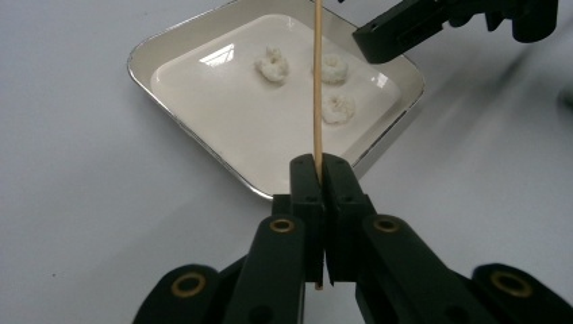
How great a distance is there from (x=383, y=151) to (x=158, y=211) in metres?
0.132

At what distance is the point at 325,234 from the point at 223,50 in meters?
0.175

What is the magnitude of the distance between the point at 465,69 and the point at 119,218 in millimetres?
267

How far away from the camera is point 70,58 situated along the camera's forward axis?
0.193 metres

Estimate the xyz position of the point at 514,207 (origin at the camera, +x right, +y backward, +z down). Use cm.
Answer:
(13.3, -16.9, 2.6)

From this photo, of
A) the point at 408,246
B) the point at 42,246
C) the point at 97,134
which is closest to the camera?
the point at 408,246

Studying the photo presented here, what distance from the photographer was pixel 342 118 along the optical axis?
0.598ft

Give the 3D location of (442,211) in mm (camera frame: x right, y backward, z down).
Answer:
(87, -163, 27)

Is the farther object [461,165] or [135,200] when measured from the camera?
[461,165]

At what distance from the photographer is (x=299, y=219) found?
0.071 meters

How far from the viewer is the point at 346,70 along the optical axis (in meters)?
0.203

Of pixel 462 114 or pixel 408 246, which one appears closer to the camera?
pixel 408 246

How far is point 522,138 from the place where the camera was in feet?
0.660

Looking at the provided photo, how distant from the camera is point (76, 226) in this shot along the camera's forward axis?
0.445ft

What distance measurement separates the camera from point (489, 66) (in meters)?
0.243

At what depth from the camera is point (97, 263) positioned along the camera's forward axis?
0.128m

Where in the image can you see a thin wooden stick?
(318, 81)

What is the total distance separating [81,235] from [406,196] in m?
0.165
